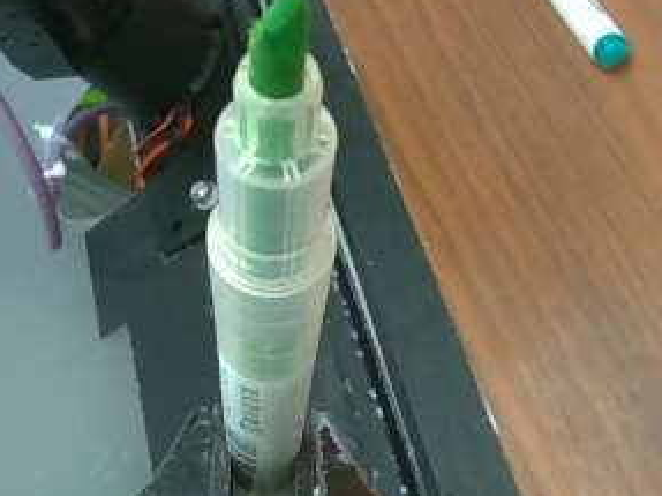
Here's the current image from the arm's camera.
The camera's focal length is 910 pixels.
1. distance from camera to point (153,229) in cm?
43.4 cm from the camera.
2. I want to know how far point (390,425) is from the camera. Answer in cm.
Roughly 33.6 cm.
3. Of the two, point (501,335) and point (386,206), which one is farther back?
Point (386,206) is the more distant one.
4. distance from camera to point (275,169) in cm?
7.8 cm, roughly.
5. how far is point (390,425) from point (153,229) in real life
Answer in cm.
Roughly 16.4 cm.
